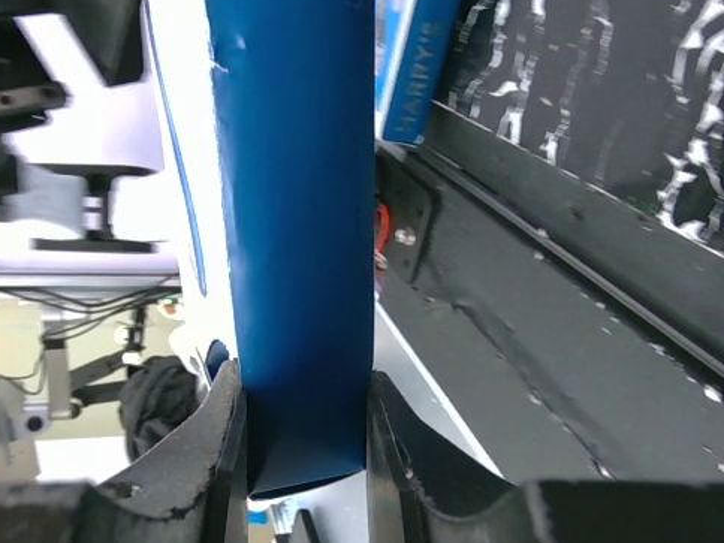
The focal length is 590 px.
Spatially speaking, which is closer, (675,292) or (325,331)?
(325,331)

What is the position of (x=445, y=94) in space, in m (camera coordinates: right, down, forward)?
(0.056, -0.119, 0.408)

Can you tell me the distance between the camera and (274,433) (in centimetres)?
12.3

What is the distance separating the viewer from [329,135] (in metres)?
0.108

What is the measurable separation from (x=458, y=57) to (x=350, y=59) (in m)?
0.312

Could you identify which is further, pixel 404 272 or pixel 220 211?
pixel 404 272

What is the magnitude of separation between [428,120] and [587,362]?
22.0 centimetres

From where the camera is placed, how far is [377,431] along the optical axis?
0.100 meters

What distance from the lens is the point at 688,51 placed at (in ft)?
0.785

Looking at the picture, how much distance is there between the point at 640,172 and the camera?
0.844 feet

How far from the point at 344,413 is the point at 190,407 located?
667 millimetres

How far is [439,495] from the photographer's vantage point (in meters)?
0.071

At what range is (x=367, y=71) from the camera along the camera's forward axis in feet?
0.353

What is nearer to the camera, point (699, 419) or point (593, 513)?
point (593, 513)

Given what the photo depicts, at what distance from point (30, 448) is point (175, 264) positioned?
395mm

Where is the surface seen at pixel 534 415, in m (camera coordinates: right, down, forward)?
(0.089, 0.075, 0.306)

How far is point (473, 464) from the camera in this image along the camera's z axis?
85 mm

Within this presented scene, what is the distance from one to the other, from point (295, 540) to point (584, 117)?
0.559 m

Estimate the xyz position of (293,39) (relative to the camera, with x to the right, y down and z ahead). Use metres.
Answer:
(-0.012, -0.039, 0.101)

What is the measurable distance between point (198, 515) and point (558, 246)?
0.284 meters

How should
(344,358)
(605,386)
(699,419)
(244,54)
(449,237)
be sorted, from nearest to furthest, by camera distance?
(244,54) → (344,358) → (699,419) → (605,386) → (449,237)

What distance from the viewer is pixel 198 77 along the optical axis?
11.0cm

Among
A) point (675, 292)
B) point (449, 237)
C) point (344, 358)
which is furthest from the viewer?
point (449, 237)
